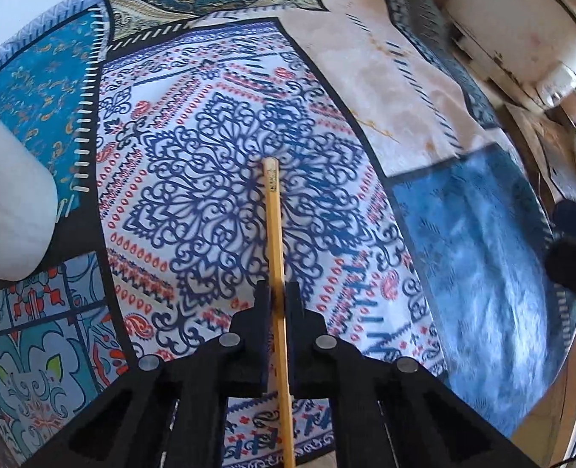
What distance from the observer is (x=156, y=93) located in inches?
6.02

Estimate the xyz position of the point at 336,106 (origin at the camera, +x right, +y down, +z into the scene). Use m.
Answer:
(0.035, -0.091, 0.169)

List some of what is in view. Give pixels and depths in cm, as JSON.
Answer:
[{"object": "single wooden chopstick", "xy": [275, 244], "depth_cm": 13.2}]

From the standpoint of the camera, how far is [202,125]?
0.494 feet

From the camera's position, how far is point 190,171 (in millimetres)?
141

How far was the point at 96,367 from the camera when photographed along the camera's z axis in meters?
0.10

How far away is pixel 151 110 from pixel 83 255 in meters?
0.10

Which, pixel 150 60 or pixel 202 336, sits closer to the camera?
pixel 202 336

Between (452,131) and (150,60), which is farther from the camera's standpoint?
(452,131)

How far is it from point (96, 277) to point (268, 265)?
0.10 meters

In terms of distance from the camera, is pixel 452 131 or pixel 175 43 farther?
pixel 452 131

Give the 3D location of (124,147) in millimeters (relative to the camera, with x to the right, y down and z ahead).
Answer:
(-104, -54, 136)

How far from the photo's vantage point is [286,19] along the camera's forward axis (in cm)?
19.6

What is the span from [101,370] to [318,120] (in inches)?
8.10

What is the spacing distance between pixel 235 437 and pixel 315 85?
0.773 feet

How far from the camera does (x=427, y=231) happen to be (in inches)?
6.17

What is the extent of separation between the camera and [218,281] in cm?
12.8

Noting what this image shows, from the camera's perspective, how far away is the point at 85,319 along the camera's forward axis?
10.8 centimetres
